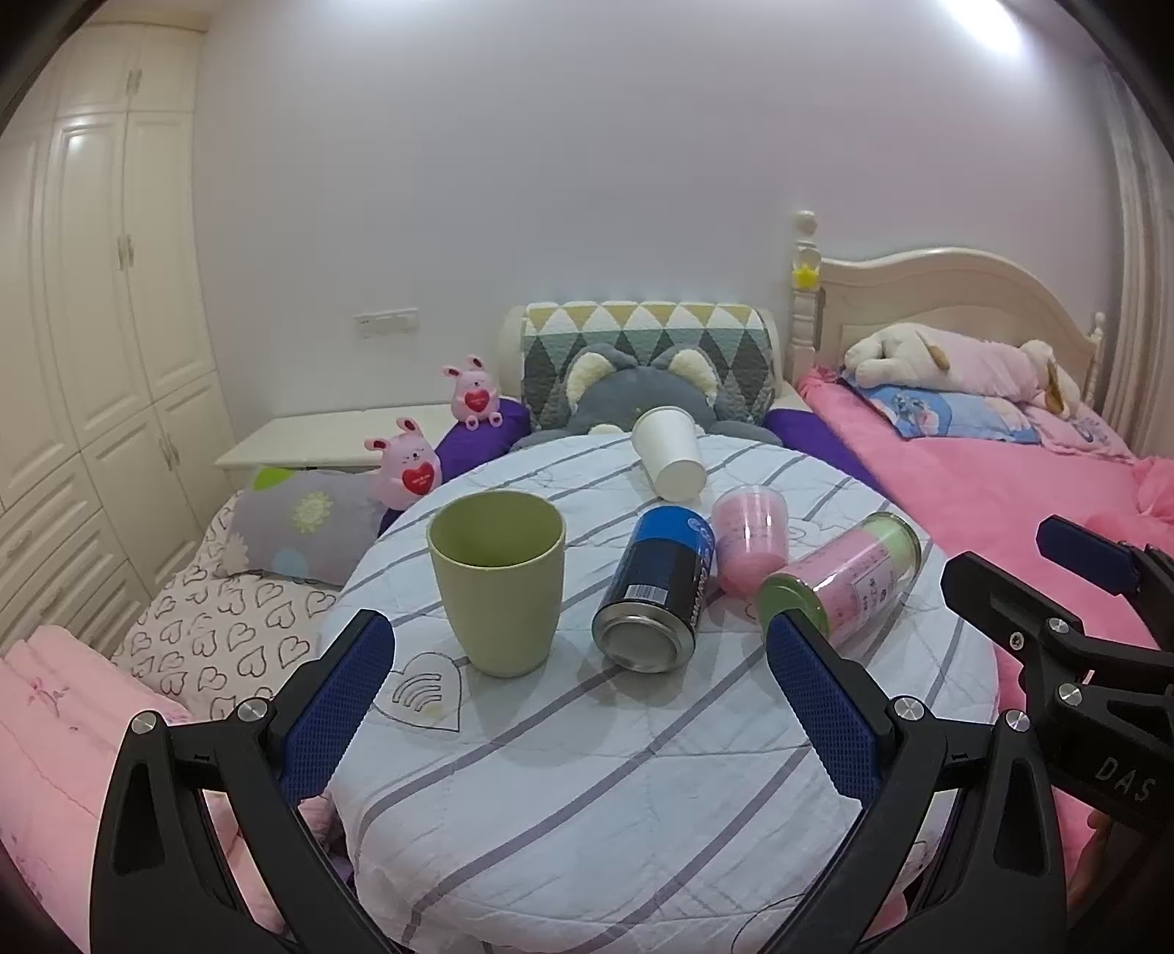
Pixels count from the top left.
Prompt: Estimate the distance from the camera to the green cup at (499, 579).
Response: 9 in

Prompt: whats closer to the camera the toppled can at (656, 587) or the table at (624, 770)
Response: The table

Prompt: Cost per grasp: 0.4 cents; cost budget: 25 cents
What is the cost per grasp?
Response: The cost per grasp is 0.4 cents.

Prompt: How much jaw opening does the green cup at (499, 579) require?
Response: 3 in

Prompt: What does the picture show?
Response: A bedroom with a round, cloth-covered table holding cups and cans, with plush toys, a pink bed and cream cabinets around it, seen past black gripper jaws.

